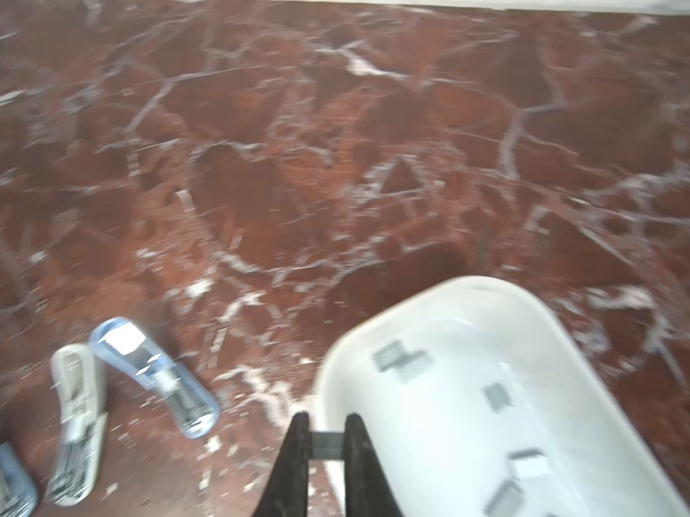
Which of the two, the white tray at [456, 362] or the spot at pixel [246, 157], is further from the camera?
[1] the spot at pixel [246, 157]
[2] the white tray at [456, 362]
1
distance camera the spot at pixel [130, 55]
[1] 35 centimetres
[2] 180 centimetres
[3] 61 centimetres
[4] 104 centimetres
1
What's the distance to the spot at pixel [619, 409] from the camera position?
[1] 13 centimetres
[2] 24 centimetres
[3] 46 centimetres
2
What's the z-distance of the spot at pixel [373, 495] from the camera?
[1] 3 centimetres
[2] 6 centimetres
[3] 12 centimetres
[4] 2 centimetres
2
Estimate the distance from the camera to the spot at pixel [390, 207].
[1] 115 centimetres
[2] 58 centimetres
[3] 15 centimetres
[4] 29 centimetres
4
